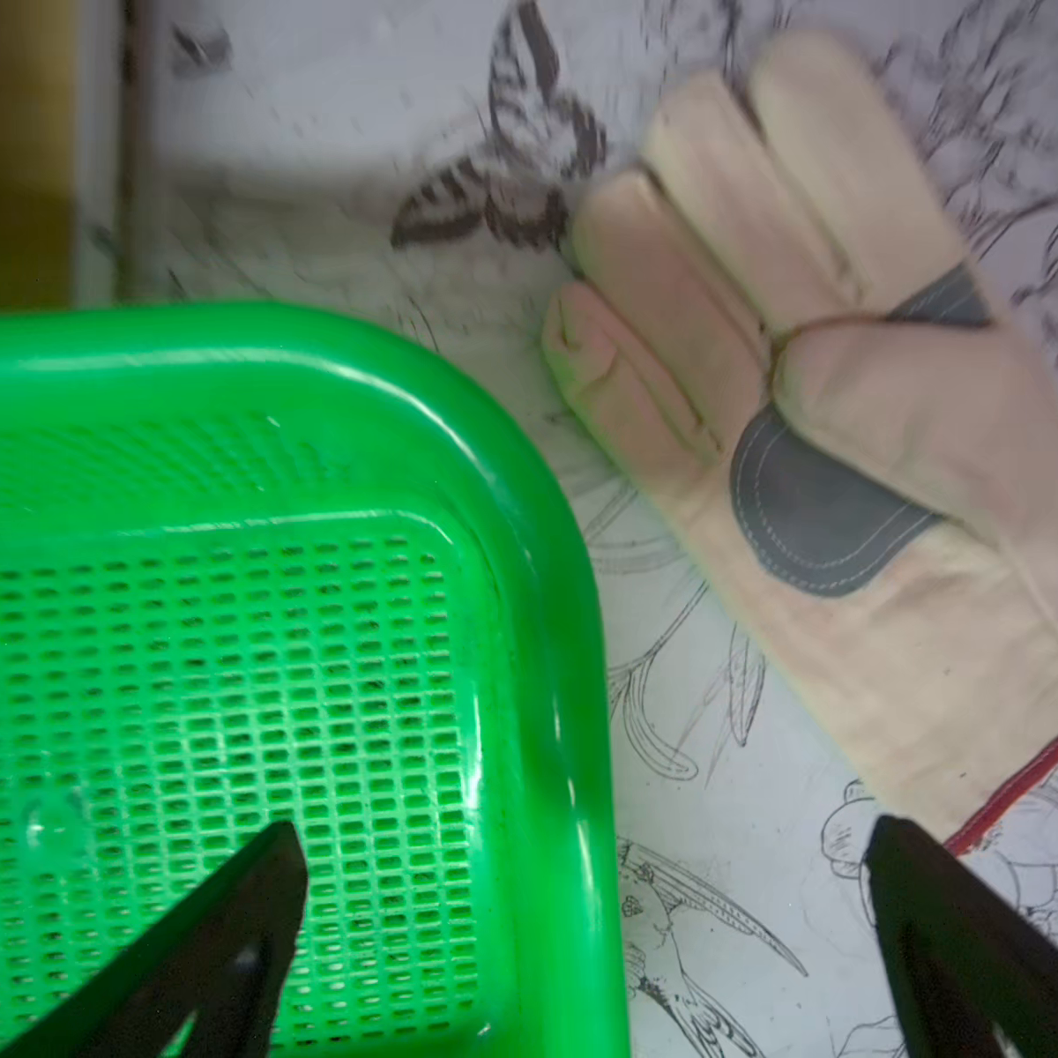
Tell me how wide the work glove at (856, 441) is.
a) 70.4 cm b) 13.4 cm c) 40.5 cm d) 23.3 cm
b
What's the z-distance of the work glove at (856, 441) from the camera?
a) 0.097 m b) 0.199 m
b
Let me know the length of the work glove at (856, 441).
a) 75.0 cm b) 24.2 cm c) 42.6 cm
b
